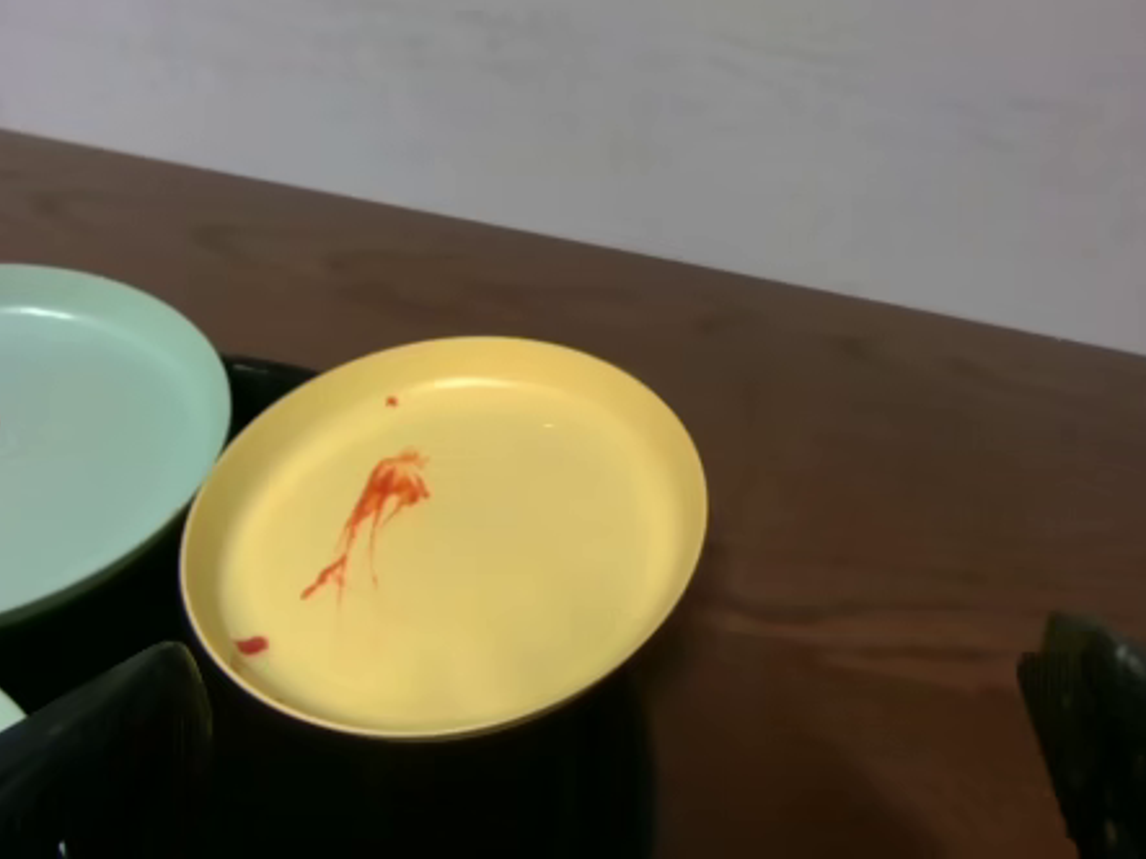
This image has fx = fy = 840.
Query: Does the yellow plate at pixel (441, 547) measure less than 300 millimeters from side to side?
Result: yes
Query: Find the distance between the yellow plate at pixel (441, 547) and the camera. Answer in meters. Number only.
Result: 0.309
